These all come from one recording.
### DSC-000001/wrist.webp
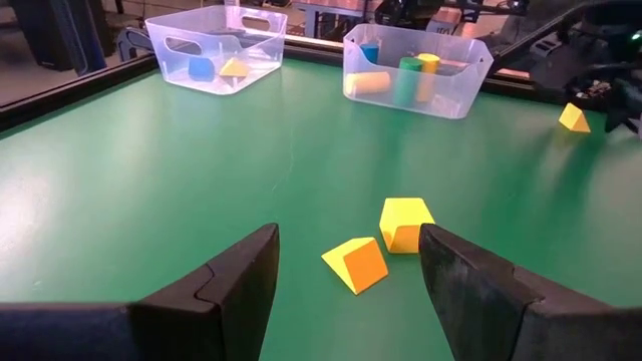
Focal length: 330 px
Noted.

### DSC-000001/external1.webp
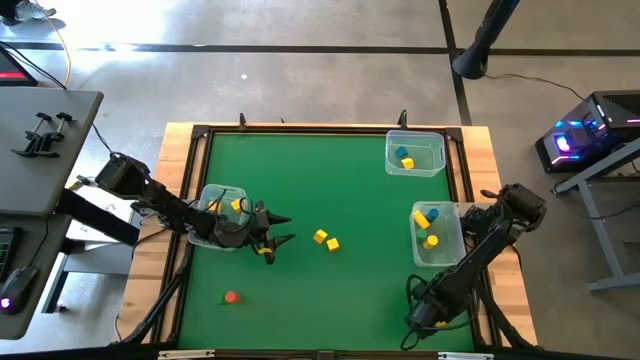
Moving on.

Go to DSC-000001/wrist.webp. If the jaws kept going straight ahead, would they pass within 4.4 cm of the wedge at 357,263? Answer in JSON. {"answer": false}
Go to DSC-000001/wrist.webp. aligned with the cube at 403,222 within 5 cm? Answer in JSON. {"answer": false}
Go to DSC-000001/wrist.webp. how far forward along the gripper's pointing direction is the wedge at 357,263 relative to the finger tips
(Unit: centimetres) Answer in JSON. {"answer_cm": 9}
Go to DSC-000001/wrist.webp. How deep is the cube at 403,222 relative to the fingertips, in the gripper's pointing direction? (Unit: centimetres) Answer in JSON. {"answer_cm": 11}
